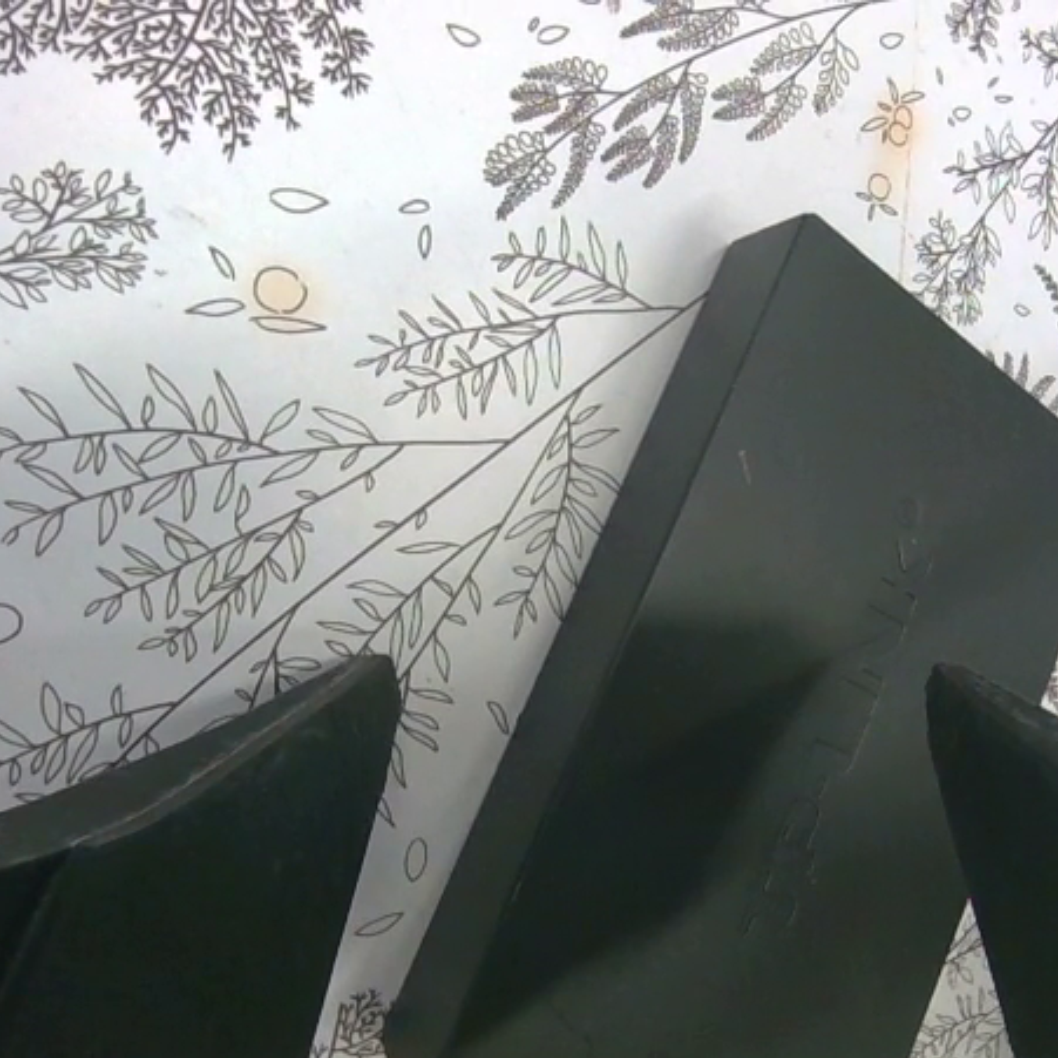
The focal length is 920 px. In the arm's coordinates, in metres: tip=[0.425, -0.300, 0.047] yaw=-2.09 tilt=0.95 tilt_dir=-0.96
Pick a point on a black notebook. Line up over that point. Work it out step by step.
Black notebook: pixel (693, 927)
Where the gripper would land: (658, 682)
Error right in the image ≈ 0.007 m
Error up in the image ≈ -0.043 m
Image right, in the arm's axes = (cos(yaw), sin(yaw)) = (cos(-2.09), sin(-2.09)) = (-0.496, -0.868)
Image up, in the arm's axes = (-sin(yaw), cos(yaw)) = (0.868, -0.496)
Move = error right × image right + error up × image up = 0.007 × (-0.496, -0.868) + (-0.043) × (0.868, -0.496) = (-0.041, 0.015) m
New position = tip + move = (0.425, -0.300) + (-0.041, 0.015) = (0.384, -0.285) m
Length of the move = √((-0.041)² + 0.015²) = 0.044 m
Lined up before the move (within 0.02 m)? 0.044 ≥ 0.02, so no
